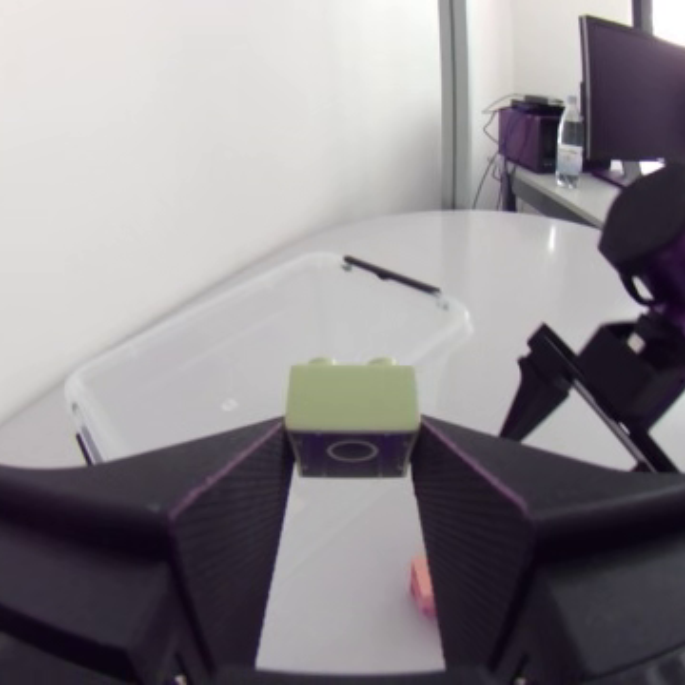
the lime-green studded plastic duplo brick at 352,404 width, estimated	0.03 metres
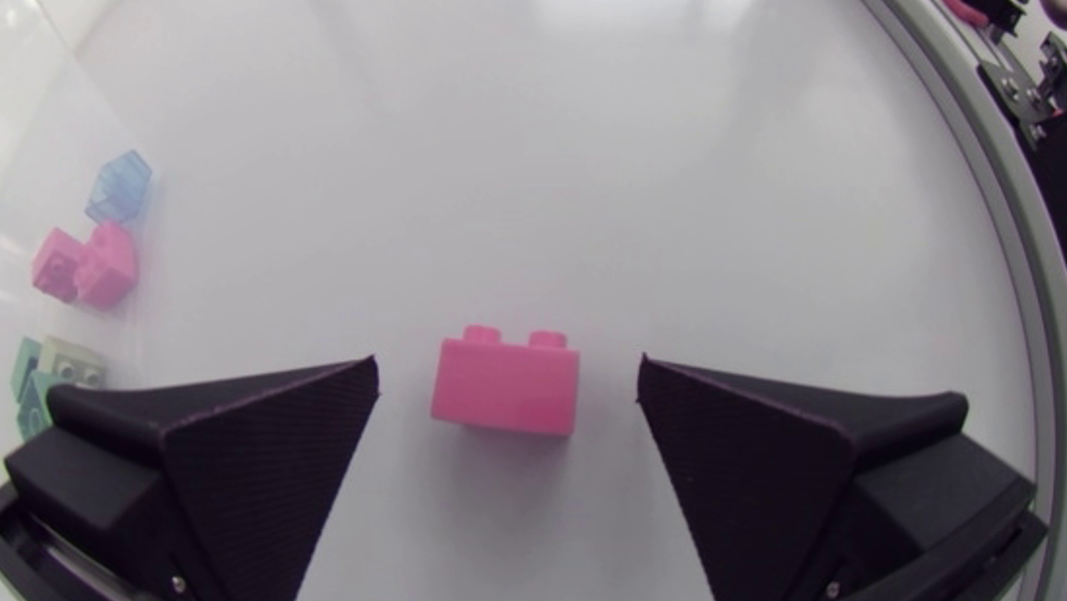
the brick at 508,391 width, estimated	0.02 metres
